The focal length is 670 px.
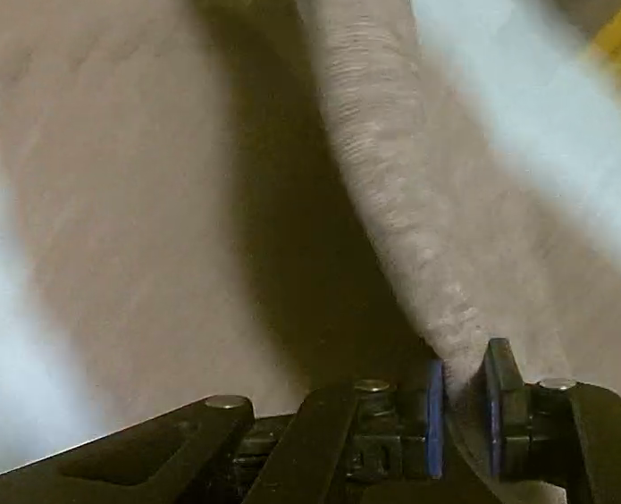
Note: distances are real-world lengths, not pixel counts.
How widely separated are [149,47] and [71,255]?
10.4cm

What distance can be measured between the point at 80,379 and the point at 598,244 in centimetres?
28.3

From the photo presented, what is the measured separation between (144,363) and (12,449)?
53 millimetres

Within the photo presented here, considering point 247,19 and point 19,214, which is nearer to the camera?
point 19,214

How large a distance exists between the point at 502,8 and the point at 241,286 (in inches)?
13.99

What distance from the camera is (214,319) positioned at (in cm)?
22.4

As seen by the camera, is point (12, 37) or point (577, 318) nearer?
point (12, 37)

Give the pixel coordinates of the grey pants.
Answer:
[356,103]

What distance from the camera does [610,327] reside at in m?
0.314

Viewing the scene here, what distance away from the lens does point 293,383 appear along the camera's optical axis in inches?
8.73

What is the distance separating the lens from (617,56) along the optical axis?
1050mm

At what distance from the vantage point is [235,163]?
0.260 meters

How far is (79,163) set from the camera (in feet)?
0.760

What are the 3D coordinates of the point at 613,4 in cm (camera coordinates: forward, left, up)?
(99.9, -50.5, 42.4)

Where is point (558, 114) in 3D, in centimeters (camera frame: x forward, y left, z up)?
(42.3, -16.6, 9.3)

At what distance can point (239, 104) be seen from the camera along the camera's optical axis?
277 mm

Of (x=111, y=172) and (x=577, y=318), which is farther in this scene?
(x=577, y=318)

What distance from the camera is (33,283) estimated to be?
203 millimetres
